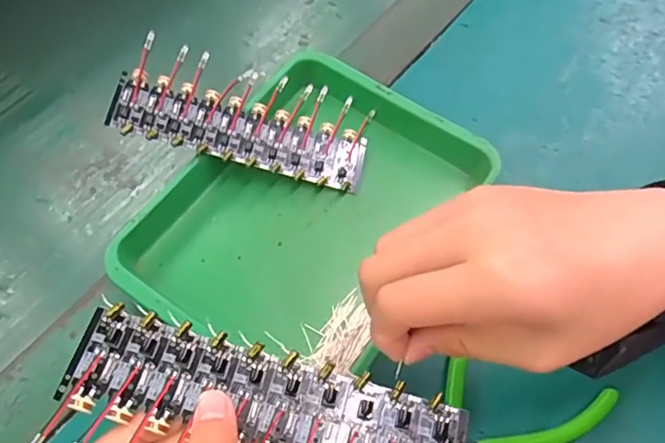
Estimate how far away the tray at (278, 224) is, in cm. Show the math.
Opposite edges: (176, 318), (401, 94)
True size ≈ 20.4 cm
Size in the image = √((401 − 176)² + (318 − 94)²) = 317 px
Focal length ≈ 550 px
Distance from the camera = focal length × true size ÷ size in the image = 550 × 20.4 ÷ 317 = 35.4 cm
